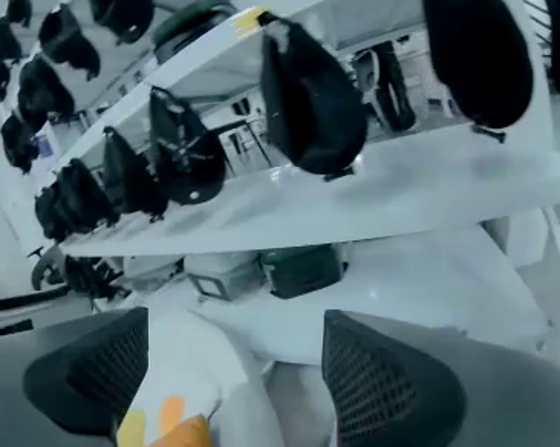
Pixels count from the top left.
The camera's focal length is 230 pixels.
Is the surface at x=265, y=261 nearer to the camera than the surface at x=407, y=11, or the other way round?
the surface at x=407, y=11

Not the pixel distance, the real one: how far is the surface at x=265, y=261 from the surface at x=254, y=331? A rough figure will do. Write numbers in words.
twenty-five centimetres

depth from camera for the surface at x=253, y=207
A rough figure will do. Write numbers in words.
sixty-two centimetres

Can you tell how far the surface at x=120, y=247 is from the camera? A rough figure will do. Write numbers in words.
sixty-nine centimetres

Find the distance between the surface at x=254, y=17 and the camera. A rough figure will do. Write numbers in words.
twenty-eight centimetres

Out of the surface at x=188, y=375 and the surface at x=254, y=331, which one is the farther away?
the surface at x=254, y=331

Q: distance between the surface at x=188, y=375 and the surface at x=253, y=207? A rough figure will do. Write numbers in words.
forty-nine centimetres

